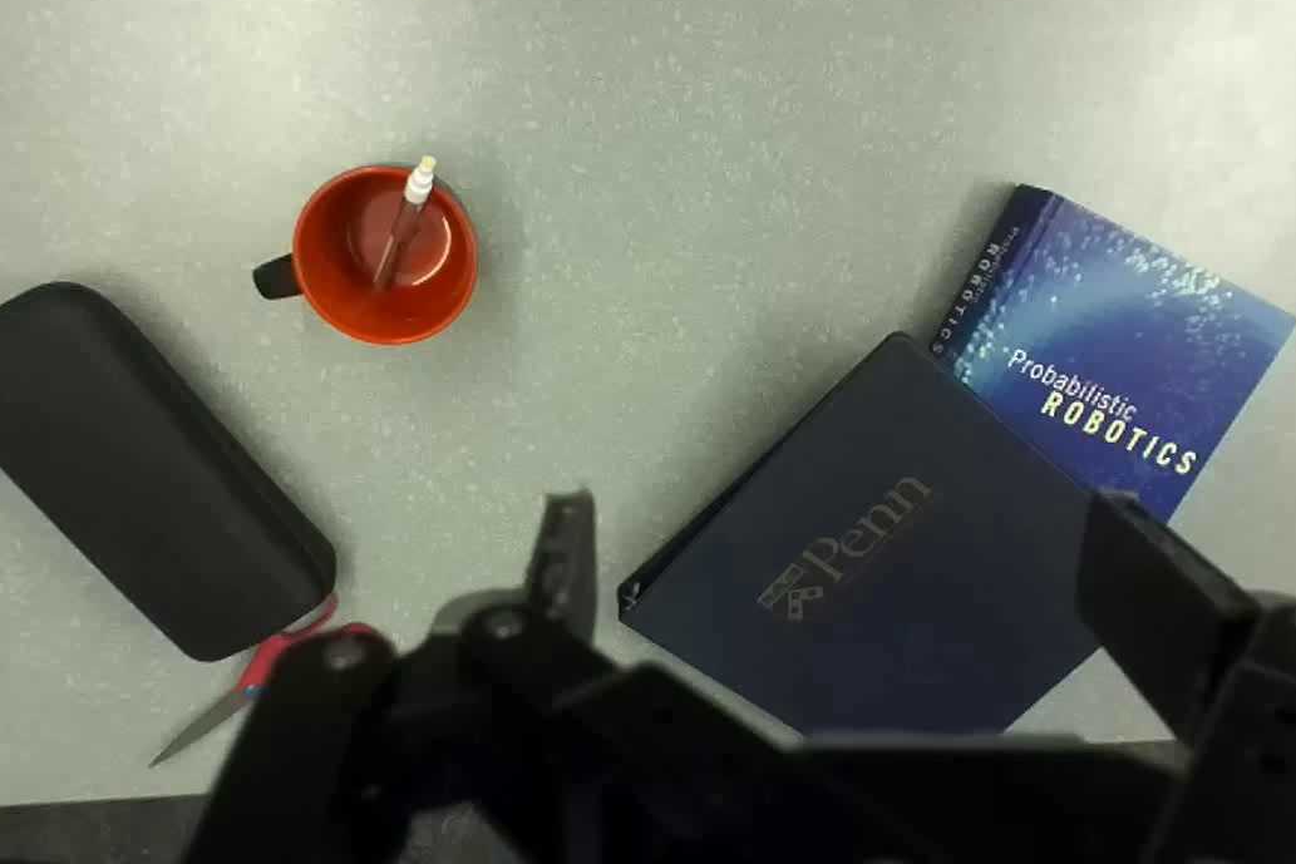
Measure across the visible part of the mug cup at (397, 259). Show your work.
Actual span ≈ 9.4 cm
Edges: (300, 216), (471, 293)
Span in the image = √((471 − 300)² + (293 − 216)²) = 188 px
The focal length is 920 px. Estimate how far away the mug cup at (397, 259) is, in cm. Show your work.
Depth = focal length × actual span / span in the image = 920 × 9.4 / 188 = 46.0 cm
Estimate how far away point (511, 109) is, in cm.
52.0
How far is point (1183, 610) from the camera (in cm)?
12.9
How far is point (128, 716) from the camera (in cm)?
62.0
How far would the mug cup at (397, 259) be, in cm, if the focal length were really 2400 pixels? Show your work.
Depth = focal length × actual span / span in the image = 2400 × 9.4 / 188 = 120.0 cm
